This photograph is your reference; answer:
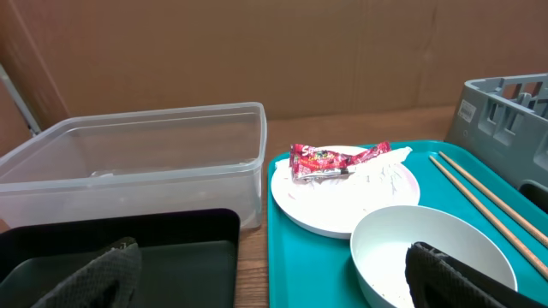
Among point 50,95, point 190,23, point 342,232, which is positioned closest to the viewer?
point 342,232

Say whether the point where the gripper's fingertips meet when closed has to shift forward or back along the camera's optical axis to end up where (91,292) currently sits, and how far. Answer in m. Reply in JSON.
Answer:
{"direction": "back", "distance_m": 0.025}

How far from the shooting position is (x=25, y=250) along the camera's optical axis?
12.05 inches

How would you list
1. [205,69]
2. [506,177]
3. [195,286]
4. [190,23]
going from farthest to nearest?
1. [205,69]
2. [190,23]
3. [506,177]
4. [195,286]

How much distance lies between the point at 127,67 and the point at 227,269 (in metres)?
0.49

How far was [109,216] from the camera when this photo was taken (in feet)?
1.00

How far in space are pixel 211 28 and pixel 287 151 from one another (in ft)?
0.91

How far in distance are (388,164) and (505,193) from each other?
0.15 meters

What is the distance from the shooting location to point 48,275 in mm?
293

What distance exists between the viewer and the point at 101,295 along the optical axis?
0.08m

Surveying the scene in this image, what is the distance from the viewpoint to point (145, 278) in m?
0.28

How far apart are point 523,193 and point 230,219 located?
0.35 metres

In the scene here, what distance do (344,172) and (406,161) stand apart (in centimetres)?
15.3

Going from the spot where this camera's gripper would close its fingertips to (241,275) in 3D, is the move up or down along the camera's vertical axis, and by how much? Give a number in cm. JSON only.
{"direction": "down", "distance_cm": 8.8}

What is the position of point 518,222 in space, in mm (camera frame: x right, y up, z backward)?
(272, -76, -307)

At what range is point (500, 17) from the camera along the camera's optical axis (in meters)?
0.53

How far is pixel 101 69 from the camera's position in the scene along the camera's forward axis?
580 millimetres

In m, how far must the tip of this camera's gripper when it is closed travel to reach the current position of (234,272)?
0.21

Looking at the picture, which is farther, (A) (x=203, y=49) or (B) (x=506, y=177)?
(A) (x=203, y=49)

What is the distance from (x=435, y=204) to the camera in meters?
0.34

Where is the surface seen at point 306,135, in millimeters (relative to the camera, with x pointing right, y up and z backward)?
(62, 38, -544)

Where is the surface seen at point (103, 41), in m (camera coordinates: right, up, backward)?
(-0.343, 0.226, -0.550)

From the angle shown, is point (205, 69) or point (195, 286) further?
point (205, 69)

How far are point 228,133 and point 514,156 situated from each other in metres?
0.39

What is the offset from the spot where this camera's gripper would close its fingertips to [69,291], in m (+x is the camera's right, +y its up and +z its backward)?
(-0.046, 0.002, 0.032)

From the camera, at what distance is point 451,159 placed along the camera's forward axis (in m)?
0.42

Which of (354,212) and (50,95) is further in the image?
(50,95)
